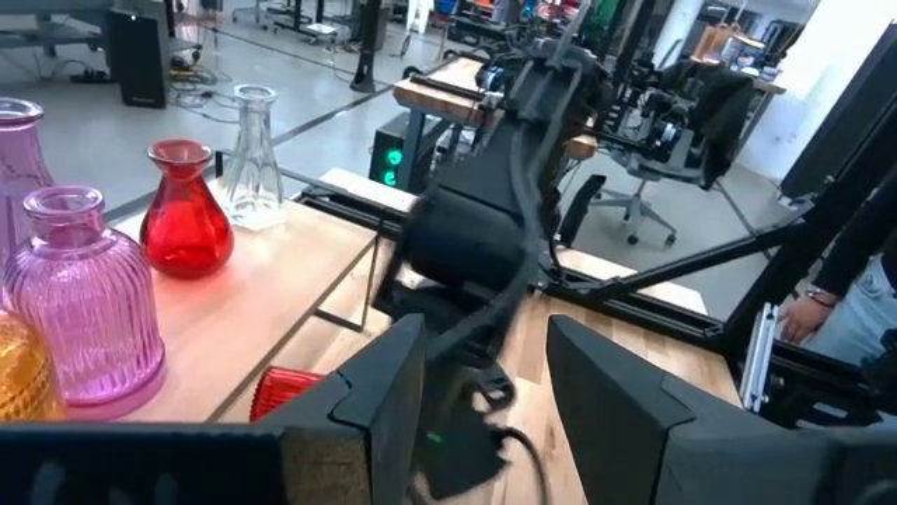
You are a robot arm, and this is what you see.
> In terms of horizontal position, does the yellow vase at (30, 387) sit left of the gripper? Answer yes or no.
Yes
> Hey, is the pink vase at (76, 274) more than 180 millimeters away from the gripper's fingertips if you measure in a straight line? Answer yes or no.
Yes
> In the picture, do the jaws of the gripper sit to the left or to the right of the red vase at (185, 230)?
right
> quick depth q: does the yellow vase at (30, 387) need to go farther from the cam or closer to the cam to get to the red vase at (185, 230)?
farther
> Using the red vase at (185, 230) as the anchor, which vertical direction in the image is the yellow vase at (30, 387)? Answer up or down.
down
